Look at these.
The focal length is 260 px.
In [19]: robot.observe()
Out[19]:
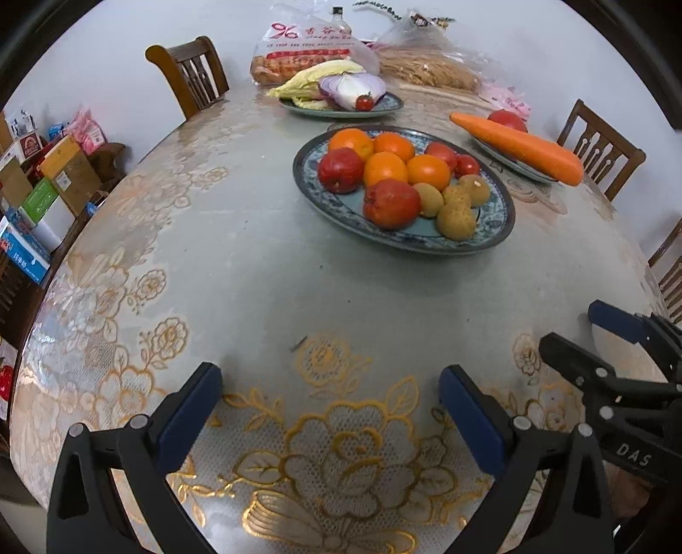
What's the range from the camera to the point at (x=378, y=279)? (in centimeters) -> 14.4
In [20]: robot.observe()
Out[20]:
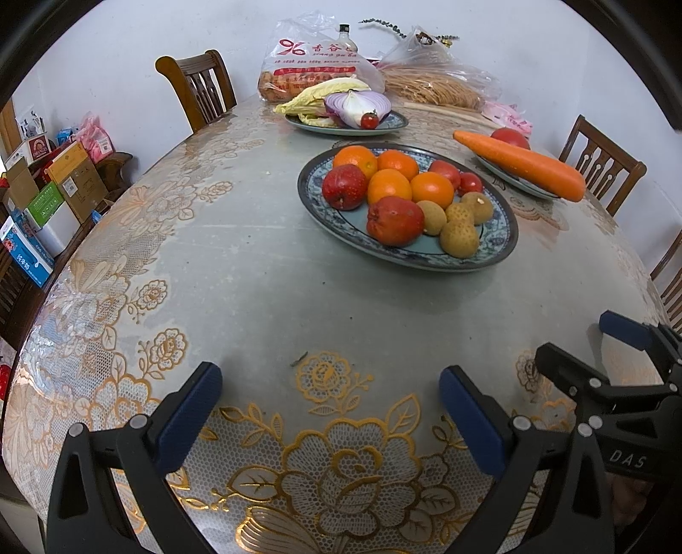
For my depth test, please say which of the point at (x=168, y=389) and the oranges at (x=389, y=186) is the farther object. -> oranges at (x=389, y=186)
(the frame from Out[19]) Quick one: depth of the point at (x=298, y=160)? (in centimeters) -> 18.1
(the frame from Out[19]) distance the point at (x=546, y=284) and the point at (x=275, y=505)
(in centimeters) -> 21.5
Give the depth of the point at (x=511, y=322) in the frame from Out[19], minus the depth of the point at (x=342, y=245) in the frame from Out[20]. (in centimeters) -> -3.9
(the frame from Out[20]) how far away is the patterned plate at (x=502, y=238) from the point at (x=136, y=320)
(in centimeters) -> 25.3
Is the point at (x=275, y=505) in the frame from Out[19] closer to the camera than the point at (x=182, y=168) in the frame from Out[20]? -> Yes.
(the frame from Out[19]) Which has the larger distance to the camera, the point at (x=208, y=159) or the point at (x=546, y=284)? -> point at (x=208, y=159)
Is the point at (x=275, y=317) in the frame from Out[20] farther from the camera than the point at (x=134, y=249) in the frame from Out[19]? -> No.
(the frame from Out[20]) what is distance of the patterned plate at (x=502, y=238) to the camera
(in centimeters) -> 15.5
